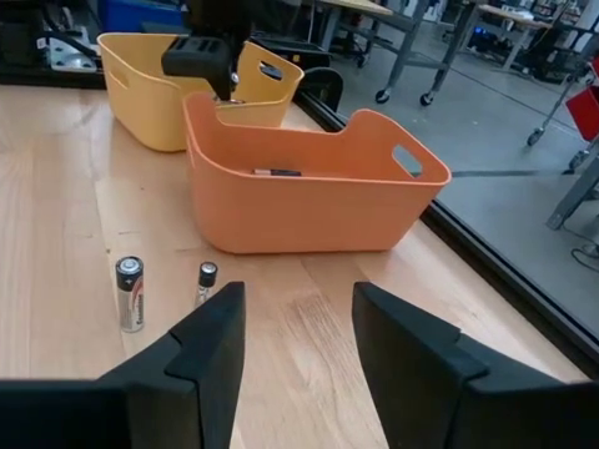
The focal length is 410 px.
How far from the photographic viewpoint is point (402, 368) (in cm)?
7.9

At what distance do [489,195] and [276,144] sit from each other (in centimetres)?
261.0

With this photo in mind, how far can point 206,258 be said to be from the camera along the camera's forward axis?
11.67 inches

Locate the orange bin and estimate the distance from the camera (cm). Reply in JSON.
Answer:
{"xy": [311, 181], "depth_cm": 26.5}

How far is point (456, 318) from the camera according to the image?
318mm

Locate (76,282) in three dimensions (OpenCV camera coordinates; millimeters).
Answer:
(-142, 37, 246)

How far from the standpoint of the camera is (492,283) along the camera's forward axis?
362 millimetres

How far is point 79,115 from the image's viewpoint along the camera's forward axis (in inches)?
16.42

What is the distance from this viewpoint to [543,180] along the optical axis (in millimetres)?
3129

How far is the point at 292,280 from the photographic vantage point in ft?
0.994

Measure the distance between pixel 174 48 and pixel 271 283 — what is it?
22.4cm

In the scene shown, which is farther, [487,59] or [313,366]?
[487,59]

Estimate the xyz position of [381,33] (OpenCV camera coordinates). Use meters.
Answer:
(0.750, -1.781, 3.856)

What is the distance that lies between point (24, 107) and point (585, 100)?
3.998m

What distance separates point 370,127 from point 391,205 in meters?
0.133

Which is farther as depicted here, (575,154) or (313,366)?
(575,154)

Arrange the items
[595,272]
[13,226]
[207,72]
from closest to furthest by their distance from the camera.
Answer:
[13,226] < [207,72] < [595,272]

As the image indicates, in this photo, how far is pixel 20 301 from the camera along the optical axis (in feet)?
0.735
